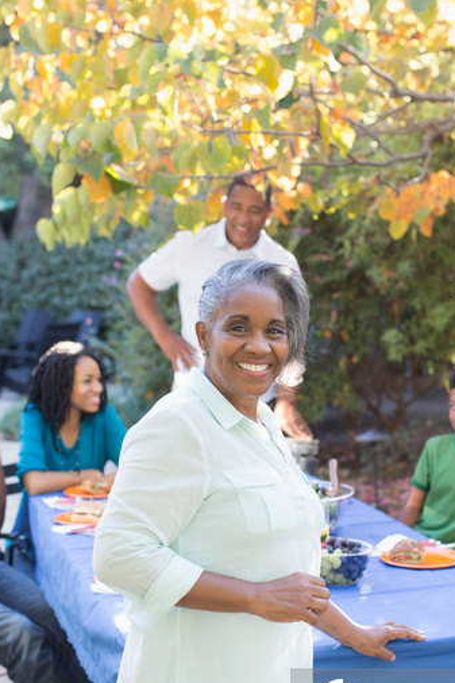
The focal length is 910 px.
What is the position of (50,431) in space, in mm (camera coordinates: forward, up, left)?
(3807, -377, 742)

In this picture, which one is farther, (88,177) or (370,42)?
(370,42)

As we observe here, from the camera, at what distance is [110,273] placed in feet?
44.8

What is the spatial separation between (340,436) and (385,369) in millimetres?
1499

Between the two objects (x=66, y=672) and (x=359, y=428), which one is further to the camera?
(x=359, y=428)

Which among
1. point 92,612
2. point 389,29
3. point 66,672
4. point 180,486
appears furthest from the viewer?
point 389,29

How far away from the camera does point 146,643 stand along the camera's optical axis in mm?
1530

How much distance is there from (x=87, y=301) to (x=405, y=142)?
29.4 ft

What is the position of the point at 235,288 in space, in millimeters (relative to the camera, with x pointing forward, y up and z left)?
(1622, 95, -15)

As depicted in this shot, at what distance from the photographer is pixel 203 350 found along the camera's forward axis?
1.68 m

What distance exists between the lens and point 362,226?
6196 millimetres

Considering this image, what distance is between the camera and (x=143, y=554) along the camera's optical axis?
1435 mm

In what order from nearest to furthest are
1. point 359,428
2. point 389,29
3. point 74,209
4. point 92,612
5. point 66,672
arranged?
point 92,612
point 66,672
point 74,209
point 389,29
point 359,428

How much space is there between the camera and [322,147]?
4.74 metres

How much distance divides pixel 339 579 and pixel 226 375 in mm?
972

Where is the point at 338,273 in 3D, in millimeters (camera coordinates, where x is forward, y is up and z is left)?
(6839, 514, -835)

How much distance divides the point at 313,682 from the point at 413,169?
365 centimetres

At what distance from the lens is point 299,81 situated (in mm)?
3751

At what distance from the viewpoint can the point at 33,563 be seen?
3.63m

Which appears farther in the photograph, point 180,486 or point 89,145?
point 89,145

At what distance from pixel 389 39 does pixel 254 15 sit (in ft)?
2.46

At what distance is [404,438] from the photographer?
7.62 m

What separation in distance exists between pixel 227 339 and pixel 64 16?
260 cm
